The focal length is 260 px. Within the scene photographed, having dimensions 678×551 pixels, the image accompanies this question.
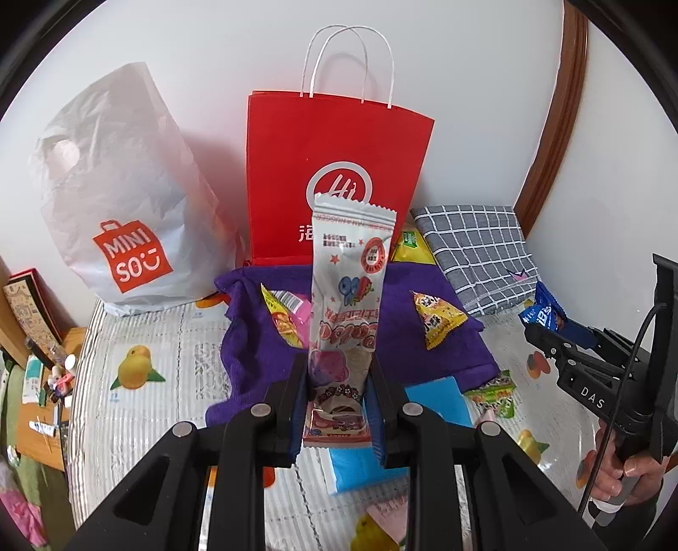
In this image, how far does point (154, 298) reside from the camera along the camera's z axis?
0.29 m

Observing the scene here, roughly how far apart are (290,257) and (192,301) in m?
0.16

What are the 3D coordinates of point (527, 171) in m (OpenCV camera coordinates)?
(0.512, -0.329, 0.496)

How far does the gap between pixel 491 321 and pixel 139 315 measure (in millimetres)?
583

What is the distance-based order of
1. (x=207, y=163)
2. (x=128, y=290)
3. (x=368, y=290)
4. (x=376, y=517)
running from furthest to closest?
(x=207, y=163) → (x=128, y=290) → (x=376, y=517) → (x=368, y=290)

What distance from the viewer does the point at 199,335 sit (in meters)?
0.31

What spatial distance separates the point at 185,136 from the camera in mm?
283

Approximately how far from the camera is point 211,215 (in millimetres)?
289

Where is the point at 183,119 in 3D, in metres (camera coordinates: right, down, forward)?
(-0.217, -0.250, 0.264)

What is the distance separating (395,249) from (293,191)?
217mm

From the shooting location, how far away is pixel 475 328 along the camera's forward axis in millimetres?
340

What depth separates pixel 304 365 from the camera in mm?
102

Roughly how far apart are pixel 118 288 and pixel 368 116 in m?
0.37

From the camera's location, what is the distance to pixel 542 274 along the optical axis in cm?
56.5

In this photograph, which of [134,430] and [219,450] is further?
[134,430]

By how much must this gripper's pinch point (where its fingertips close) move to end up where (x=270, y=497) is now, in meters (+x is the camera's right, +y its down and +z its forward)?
(-0.063, 0.163, 0.061)

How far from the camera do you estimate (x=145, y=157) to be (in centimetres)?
16.7

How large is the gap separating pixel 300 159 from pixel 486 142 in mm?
435

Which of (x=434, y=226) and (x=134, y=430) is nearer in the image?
(x=134, y=430)

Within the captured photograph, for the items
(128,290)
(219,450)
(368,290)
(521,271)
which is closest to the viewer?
(219,450)

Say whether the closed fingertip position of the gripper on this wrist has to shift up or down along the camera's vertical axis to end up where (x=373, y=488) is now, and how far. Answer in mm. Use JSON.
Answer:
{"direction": "down", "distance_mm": 164}

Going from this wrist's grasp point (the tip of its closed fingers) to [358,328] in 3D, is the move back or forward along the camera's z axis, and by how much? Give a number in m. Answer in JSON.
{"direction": "back", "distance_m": 0.037}

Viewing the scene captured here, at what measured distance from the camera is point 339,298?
8.9 centimetres

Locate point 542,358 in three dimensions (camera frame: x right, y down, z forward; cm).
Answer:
(38.7, 12.0, 36.3)

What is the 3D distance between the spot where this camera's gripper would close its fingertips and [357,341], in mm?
40

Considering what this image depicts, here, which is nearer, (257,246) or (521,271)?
(257,246)

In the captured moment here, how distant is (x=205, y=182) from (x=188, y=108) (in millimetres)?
128
